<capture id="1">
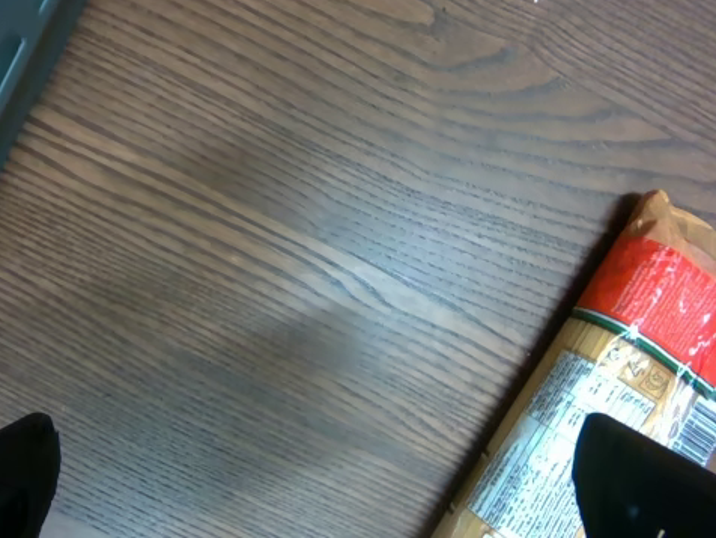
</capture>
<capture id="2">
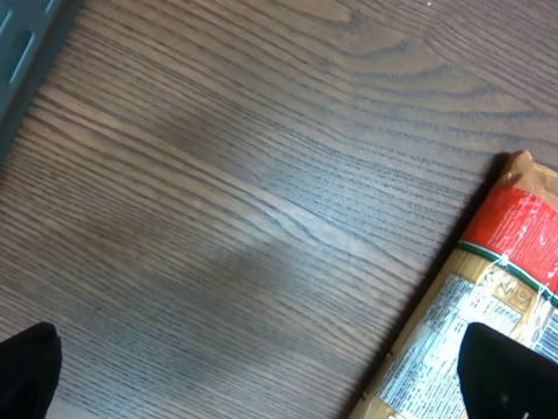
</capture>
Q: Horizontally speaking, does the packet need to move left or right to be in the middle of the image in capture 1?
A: left
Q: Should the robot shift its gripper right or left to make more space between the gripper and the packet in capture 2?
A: left
